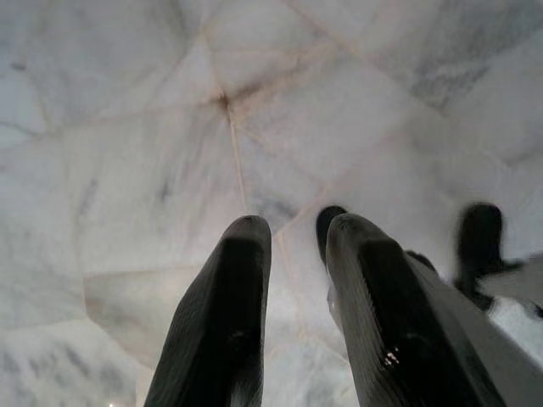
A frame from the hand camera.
Give me the direct distance from point x=288, y=26 to point x=181, y=217. Measure in m. Reply in plain English.
About 0.414 meters apart.
does point x=118, y=201 exceed 0.4 meters in distance from the camera
(yes/no)
yes
What's the camera depth reading for point x=288, y=26, in m? Reply in plain English.
It's about 0.639 meters away.
How far off is point x=155, y=307 from whoever took this picture, in m? Reply in plain English.
Its depth is about 0.684 meters.
Taking depth into account, what's the distance between point x=115, y=303 and point x=506, y=226, in m? Reply in plain English.
roughly 0.750 meters
